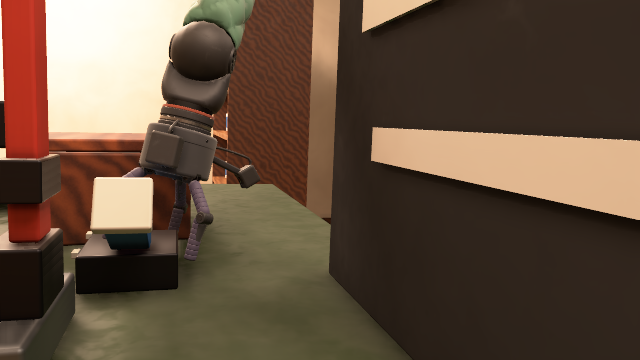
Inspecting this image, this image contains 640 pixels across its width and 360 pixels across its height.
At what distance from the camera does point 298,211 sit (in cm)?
102.6

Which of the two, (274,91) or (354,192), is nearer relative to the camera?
(354,192)

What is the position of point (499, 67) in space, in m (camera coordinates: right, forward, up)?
(0.103, 0.285, 0.064)

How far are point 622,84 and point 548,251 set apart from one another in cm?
8.6

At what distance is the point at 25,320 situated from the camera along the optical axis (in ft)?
1.12

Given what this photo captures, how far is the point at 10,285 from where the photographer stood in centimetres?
33.6

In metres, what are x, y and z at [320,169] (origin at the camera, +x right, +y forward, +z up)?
(0.005, 4.633, 0.097)

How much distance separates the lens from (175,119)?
0.58 m

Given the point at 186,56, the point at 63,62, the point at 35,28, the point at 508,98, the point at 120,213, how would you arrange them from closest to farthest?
the point at 508,98, the point at 35,28, the point at 120,213, the point at 186,56, the point at 63,62

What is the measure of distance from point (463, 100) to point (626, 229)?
14.1 centimetres

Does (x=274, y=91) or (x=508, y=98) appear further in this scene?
(x=274, y=91)

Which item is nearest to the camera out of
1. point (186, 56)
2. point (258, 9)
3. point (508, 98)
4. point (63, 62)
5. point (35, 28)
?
point (508, 98)

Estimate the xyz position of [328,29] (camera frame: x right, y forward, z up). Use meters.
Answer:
(0.077, 4.496, 1.355)

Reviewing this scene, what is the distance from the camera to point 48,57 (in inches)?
154.18

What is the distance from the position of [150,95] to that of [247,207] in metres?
3.43

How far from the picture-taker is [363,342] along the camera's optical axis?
0.42 m

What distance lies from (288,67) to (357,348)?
2678mm

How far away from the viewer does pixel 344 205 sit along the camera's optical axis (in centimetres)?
54.8

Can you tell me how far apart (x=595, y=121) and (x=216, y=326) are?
34.4 cm

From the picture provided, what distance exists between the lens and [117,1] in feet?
13.13

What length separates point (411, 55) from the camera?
0.39 meters

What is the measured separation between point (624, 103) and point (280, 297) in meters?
0.39

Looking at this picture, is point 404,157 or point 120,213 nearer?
point 404,157
